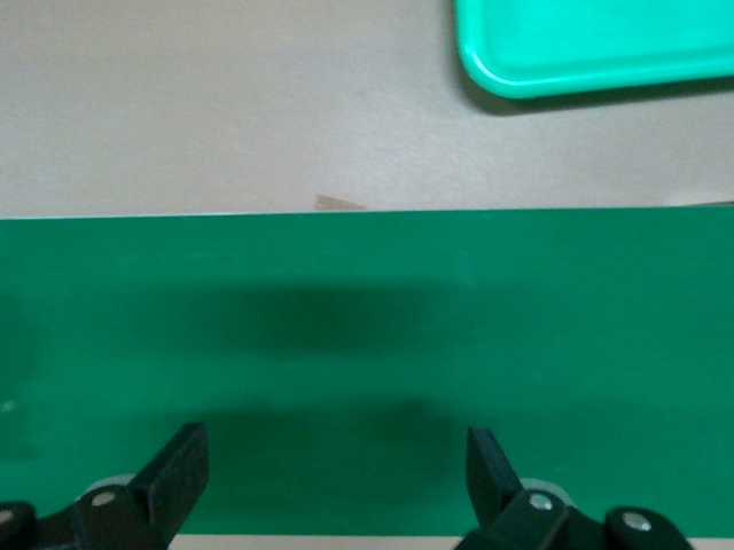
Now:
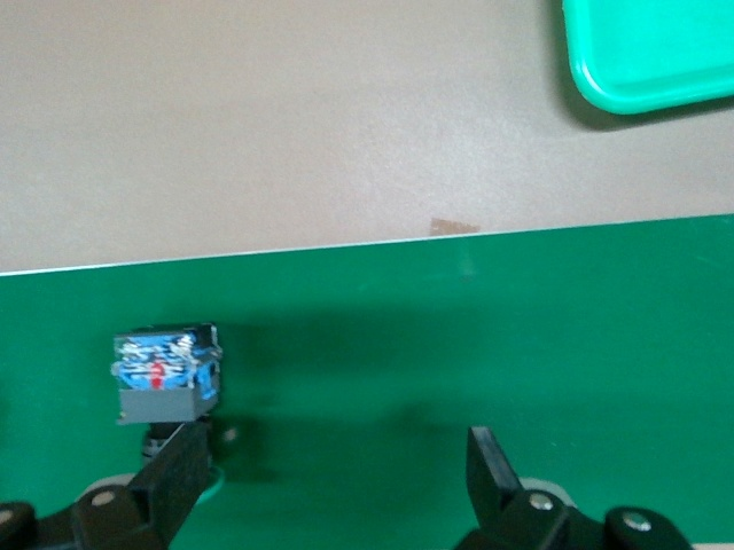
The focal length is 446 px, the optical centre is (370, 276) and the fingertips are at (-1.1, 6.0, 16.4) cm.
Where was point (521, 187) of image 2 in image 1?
[411, 168]
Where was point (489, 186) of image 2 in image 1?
[377, 164]
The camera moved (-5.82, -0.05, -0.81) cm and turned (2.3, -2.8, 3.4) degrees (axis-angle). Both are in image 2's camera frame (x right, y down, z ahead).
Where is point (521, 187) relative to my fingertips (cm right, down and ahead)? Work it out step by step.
In image 1: (411, 168)
Lens distortion: small
With the camera's turn undone = (411, 168) rotated by (-2.3, 2.8, -3.4) degrees = (427, 183)
Disparity in x = 427 - 521 = -94 px
Pixels from centre = 427 - 370 = 57 px
Depth = (focal length · move right - pixels from centre · move ahead) / disparity = (446 · (-5.82) - 57 · (-0.81)) / (-94) = (-2595.72 - (-46.17)) / (-94) = -2549.55 / (-94) = 27.1 cm
Right of the camera ≈ 9.3 cm
Down from the camera ≈ -5.5 cm
From the fingertips = (right, down, depth) - fingertips = (9.3, -5.5, 27.1) - (-1.1, 6.0, 16.4) = (10.4, -11.5, 10.7) cm
Between the fingers? no
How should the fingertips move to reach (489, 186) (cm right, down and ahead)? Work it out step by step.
In image 1: (377, 164)
Lens distortion: small
With the camera's turn undone = (377, 164) rotated by (-2.3, 2.8, -3.4) degrees = (393, 182)
Disparity in x = 393 - 489 = -96 px
Pixels from centre = 393 - 370 = 23 px
Depth = (focal length · move right - pixels from centre · move ahead) / disparity = (446 · (-5.82) - 23 · (-0.81)) / (-96) = (-2595.72 - (-18.63)) / (-96) = -2577.09 / (-96) = 26.8 cm
Right of the camera = (x - centre x) · depth / focal length = (489 - 370) · 26.8 / 446 = 7.2 cm
Down from the camera = (y - centre y) · depth / focal length = (186 - 276) · 26.8 / 446 = -5.4 cm
From the fingertips = (right, down, depth) - fingertips = (7.2, -5.4, 26.8) - (-1.1, 6.0, 16.4) = (8.3, -11.4, 10.4) cm
Between the fingers? no
